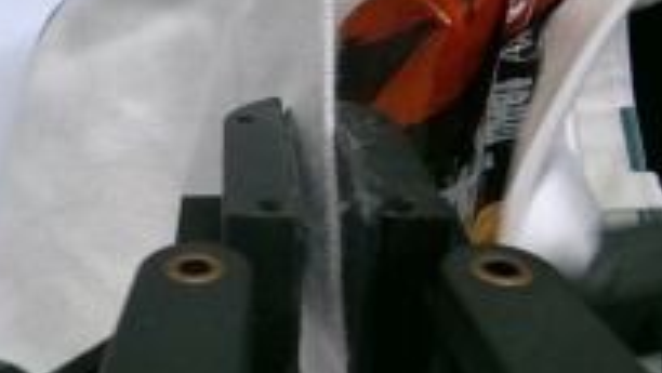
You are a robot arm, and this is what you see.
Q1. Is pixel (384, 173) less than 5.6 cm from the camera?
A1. nope

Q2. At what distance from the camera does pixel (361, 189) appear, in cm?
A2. Its depth is about 8.8 cm.

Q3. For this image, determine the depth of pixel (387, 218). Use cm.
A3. Looks like 8.1 cm.

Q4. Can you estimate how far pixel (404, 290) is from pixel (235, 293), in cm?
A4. Just about 2.3 cm.

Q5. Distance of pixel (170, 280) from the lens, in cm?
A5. Around 7.1 cm.

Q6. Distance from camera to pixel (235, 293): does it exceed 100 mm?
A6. nope

